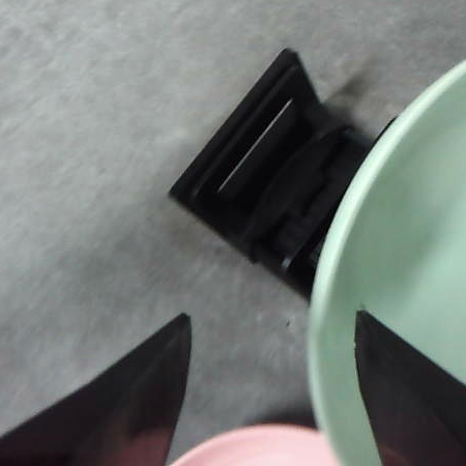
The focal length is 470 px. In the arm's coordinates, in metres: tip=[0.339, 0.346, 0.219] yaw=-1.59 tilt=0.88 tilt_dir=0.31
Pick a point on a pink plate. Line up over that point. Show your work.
Pink plate: pixel (265, 444)
Spot straight below the gripper: (301, 344)
Gap right in the picture ≈ -0.065 m
Gap up in the picture ≈ -0.029 m
Picture right, in the arm's axes = (cos(yaw), sin(yaw)) = (cos(-1.59), sin(-1.59)) = (-0.019, -1.000)
Picture up, in the arm's axes = (-sin(yaw), cos(yaw)) = (1.000, -0.019)
Move = gap right × picture right + gap up × picture up = -0.065 × (-0.019, -1.000) + (-0.029) × (1.000, -0.019) = (-0.028, 0.066) m
Goal = tip + move = (0.339, 0.346) + (-0.028, 0.066) = (0.311, 0.412) m
Distance to move = √((-0.028)² + 0.066²) = 0.072 m
Lined up to begin with (within 0.02 m)? 0.072 ≥ 0.02, so no
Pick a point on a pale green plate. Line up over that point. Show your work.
Pale green plate: pixel (461, 237)
Spot straight below the gripper: (301, 344)
Gap right in the picture ≈ 0.053 m
Gap up in the picture ≈ 0.049 m
Picture right, in the arm's axes = (cos(yaw), sin(yaw)) = (cos(-1.59), sin(-1.59)) = (-0.019, -1.000)
Picture up, in the arm's axes = (-sin(yaw), cos(yaw)) = (1.000, -0.019)
Move = gap right × picture right + gap up × picture up = 0.053 × (-0.019, -1.000) + 0.049 × (1.000, -0.019) = (0.048, -0.054) m
Goal = tip + move = (0.339, 0.346) + (0.048, -0.054) = (0.387, 0.292) m
Distance to move = √(0.048² + (-0.054)²) = 0.072 m
Lined up to begin with (within 0.02 m)? 0.072 ≥ 0.02, so no
